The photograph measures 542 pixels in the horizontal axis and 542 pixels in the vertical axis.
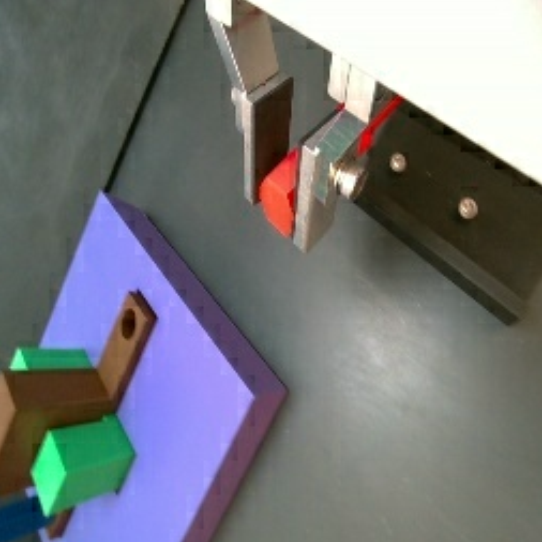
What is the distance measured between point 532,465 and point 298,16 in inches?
8.61

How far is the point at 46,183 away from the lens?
1.282 ft

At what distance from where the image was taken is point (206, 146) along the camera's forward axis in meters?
0.341

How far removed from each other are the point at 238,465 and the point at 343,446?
7.9cm

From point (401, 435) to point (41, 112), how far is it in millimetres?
436

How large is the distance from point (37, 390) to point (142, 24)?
0.307 meters

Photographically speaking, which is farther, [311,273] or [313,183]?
[311,273]

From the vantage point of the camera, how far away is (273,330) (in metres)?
0.278

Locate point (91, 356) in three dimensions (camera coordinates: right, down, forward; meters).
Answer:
(-0.167, 0.060, 0.306)

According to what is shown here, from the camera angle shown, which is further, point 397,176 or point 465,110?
point 397,176

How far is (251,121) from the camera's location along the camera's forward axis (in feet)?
0.456

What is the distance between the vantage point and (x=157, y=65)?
398 mm

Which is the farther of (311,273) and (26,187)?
(26,187)

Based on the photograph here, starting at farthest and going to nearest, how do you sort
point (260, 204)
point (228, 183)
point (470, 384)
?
point (228, 183), point (260, 204), point (470, 384)

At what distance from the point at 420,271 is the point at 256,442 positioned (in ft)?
0.504

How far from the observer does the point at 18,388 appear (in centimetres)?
22.1

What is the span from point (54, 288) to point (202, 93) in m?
0.267

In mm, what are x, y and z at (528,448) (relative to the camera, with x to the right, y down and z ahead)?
(146, 76, 190)

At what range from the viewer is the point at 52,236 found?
40.6 cm

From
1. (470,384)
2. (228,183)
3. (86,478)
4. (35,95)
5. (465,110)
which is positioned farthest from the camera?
(35,95)

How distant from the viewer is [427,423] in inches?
8.49

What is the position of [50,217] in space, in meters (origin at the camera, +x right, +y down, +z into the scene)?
(-0.268, -0.049, 0.400)

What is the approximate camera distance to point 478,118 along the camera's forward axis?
0.202 feet
